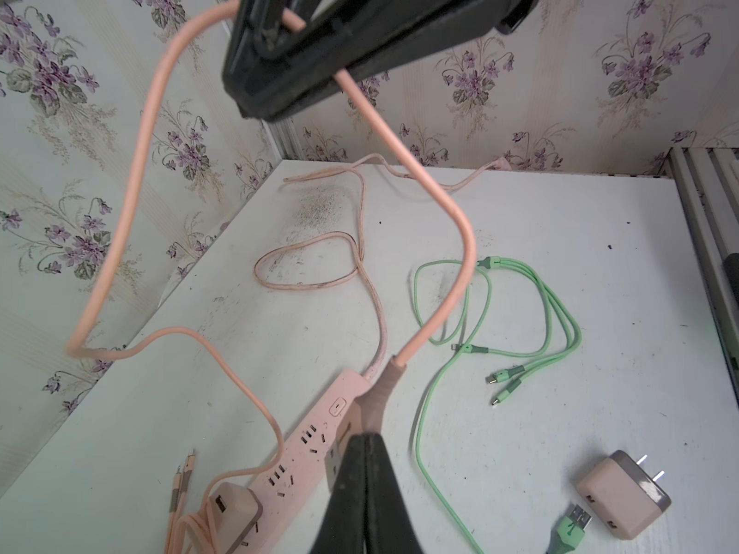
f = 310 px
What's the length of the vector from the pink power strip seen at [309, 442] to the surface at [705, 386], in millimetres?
384
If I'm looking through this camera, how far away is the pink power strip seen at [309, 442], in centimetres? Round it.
31
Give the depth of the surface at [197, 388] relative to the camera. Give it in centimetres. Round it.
40
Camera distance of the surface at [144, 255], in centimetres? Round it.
49
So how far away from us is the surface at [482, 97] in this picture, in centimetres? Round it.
54
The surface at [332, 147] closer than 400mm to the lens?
no
